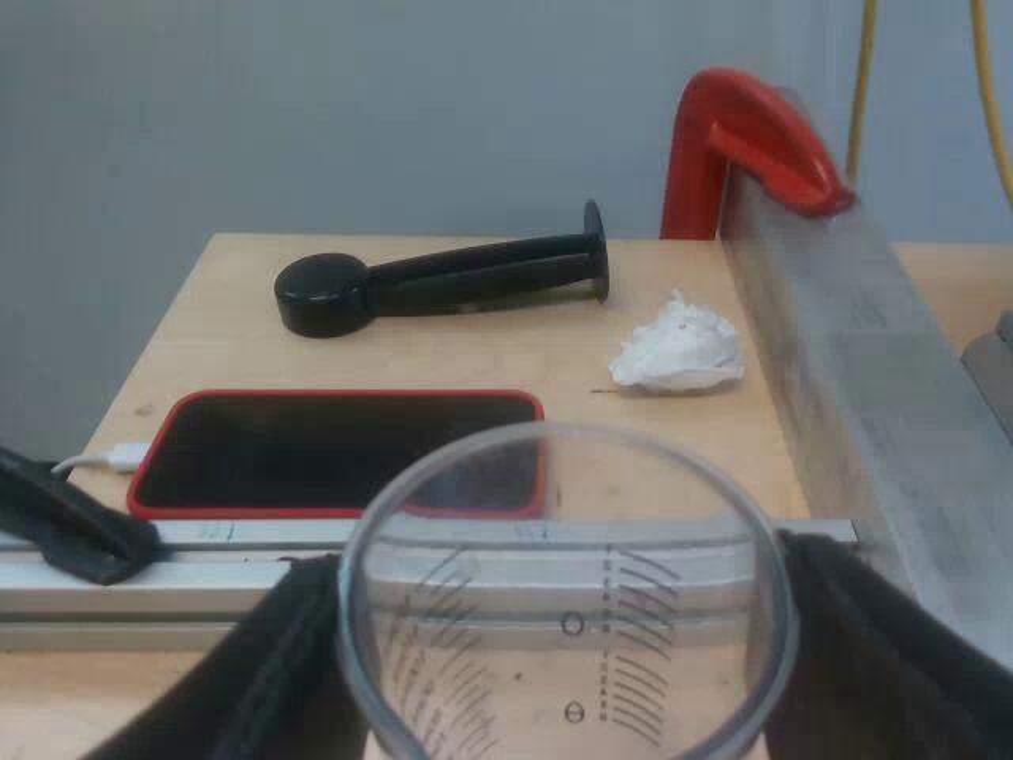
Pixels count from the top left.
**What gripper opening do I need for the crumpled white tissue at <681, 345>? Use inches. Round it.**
2

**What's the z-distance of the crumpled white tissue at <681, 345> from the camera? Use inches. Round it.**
15

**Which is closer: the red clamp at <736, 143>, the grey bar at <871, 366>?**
grey bar

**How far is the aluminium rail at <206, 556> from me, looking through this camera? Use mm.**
298

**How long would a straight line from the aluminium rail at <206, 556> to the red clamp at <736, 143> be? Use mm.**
311

